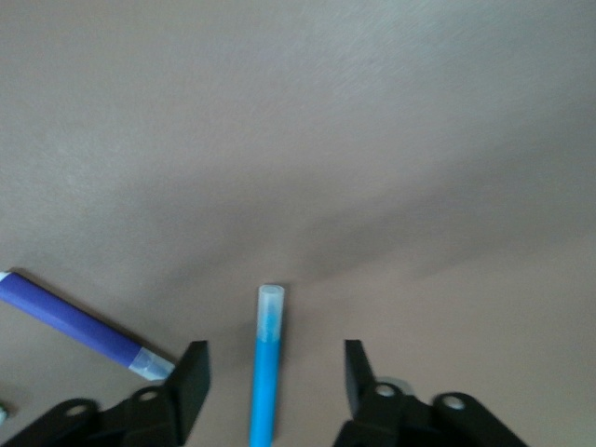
The real-world distance between pixel (384, 225) and pixel (509, 95) is approximately 10.1 cm.
The estimated depth of pixel (537, 25) from the camera is 19.1 cm.
The distance between the lens and pixel (39, 100) is 19.6 cm.
Pixel (509, 95) appears at a camera distance of 20.2 cm.
In camera coordinates, pixel (209, 275) has a depth of 22.9 cm.
The camera is separated from pixel (384, 225) by 22.2 cm.
From the lens, pixel (71, 169) is about 20.7 cm away.
